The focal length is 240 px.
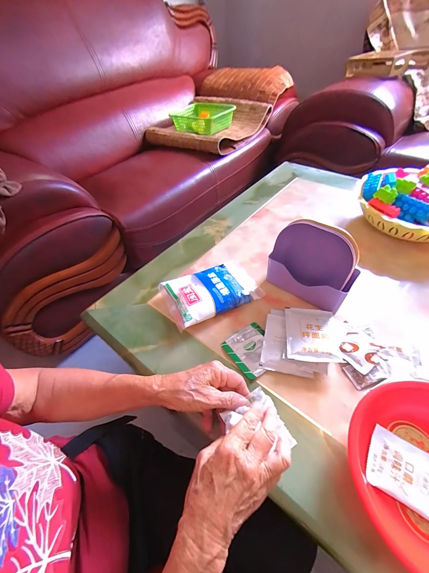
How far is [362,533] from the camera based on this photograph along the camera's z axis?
25.2cm

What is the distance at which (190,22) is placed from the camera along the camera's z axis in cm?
147.6

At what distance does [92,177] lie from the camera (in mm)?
1149

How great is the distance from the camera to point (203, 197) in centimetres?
107.5

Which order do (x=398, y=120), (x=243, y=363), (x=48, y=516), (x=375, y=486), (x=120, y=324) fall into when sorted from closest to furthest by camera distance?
(x=48, y=516), (x=375, y=486), (x=243, y=363), (x=120, y=324), (x=398, y=120)

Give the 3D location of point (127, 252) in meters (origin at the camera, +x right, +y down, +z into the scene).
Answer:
(-0.323, -0.123, 0.905)

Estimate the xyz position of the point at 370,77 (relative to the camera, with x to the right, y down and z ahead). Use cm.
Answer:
(69.8, -92.9, 113.8)

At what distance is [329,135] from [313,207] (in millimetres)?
715

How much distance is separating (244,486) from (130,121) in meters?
1.453

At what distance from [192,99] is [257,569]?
1.852m

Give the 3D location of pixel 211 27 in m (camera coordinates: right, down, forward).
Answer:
(-0.021, -1.548, 1.514)

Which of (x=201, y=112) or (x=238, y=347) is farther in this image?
(x=201, y=112)

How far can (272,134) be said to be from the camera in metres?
1.384

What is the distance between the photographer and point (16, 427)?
10.05 inches

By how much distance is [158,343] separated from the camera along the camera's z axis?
0.413m

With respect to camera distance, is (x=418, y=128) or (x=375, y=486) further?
(x=418, y=128)

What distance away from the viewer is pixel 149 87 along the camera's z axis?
137.3 centimetres

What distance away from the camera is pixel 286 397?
1.133 feet

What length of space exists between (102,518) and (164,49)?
189.3 centimetres

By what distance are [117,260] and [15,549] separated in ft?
2.588

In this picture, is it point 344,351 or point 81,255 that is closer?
point 344,351

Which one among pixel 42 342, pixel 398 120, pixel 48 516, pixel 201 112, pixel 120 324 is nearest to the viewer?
pixel 48 516

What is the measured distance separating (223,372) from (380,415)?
20.0cm
